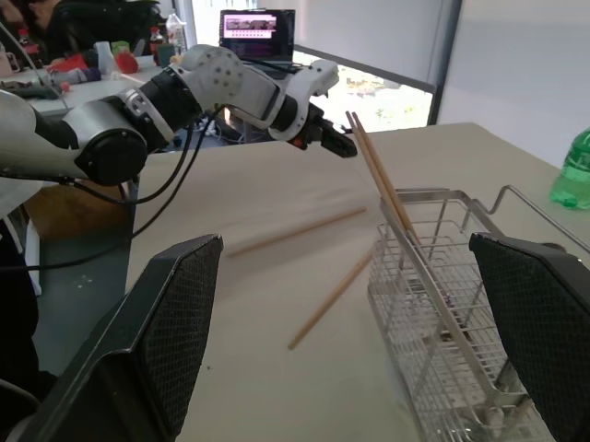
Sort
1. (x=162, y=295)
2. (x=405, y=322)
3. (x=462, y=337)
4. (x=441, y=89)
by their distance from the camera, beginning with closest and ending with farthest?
(x=162, y=295), (x=462, y=337), (x=405, y=322), (x=441, y=89)

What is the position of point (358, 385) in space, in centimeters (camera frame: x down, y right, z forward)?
(15.1, 6.2, 33.2)

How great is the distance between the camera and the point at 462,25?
3.331 ft

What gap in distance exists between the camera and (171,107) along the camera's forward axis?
38.4 centimetres

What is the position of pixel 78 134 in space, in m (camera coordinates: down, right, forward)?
(-0.080, -0.197, 0.336)

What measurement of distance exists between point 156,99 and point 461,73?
96.9 cm

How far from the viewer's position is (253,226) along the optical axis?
530 millimetres

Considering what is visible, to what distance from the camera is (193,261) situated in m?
0.081

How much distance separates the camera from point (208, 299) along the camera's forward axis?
8.9cm

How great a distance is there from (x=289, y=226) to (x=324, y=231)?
0.172 feet

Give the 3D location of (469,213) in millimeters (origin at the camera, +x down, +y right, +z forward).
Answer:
(-8, 170, 343)

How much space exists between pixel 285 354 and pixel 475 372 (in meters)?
0.196

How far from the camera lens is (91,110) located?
349 millimetres

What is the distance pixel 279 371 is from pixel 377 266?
0.479 ft

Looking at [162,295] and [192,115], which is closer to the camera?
[162,295]

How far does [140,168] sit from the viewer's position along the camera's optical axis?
367mm

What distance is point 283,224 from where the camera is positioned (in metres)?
0.537

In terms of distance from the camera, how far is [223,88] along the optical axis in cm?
40.5

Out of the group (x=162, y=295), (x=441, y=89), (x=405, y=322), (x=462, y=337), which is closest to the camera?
(x=162, y=295)

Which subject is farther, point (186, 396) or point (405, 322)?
point (405, 322)

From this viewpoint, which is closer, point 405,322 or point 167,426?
point 167,426

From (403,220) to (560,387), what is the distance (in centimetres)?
26.3

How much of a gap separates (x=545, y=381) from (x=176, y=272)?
0.076 m
